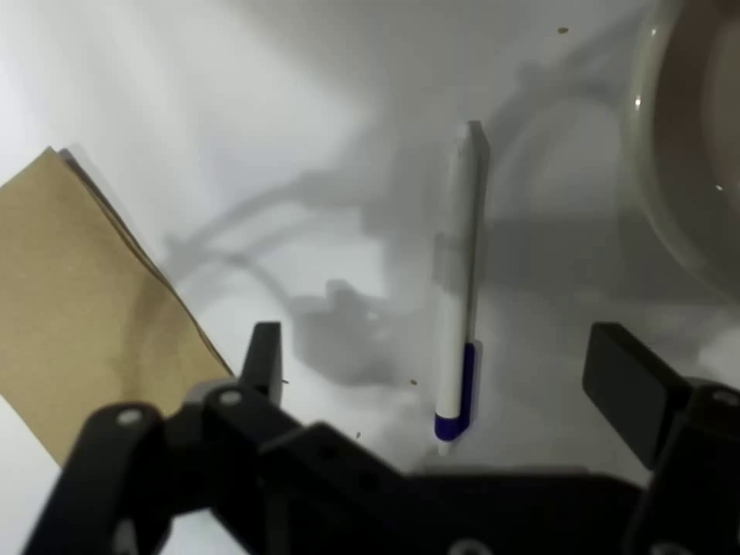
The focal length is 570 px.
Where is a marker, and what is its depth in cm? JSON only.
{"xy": [453, 361], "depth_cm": 24.3}
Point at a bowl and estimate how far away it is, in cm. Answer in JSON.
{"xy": [720, 99], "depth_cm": 20.3}
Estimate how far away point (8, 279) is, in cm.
25.0
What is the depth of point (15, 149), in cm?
23.2
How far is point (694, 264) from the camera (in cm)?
17.5
